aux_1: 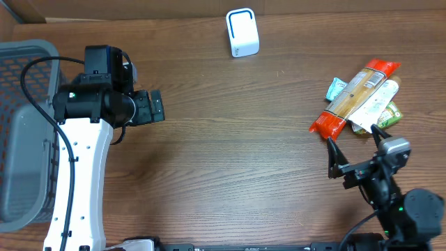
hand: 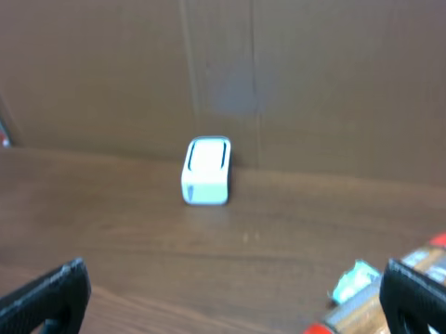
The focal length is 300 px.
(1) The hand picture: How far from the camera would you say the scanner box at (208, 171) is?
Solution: 583 mm
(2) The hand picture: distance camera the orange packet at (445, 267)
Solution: 333 mm
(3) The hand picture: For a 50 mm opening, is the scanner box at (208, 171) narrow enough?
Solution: No
